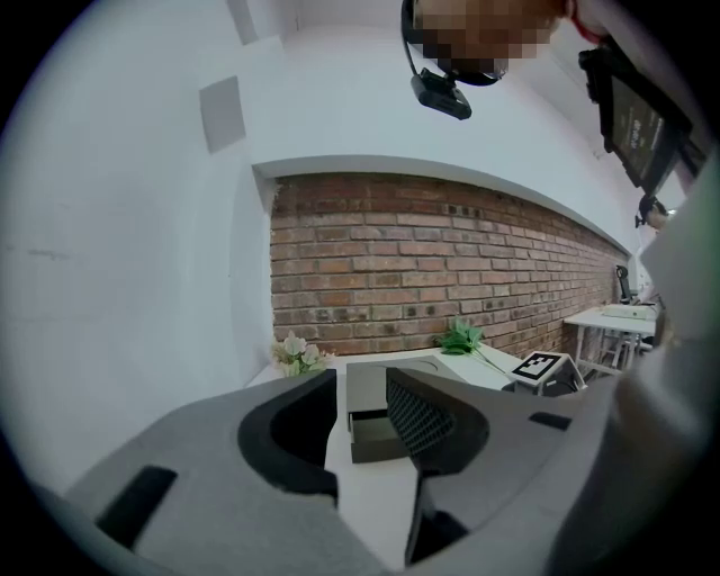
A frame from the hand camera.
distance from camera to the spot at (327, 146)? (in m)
0.449 m
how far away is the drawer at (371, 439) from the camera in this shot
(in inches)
8.6 in
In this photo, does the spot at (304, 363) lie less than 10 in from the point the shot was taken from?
No
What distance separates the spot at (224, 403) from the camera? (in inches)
1.9 in
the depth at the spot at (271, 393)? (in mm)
64 mm
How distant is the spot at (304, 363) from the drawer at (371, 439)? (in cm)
28.4 cm
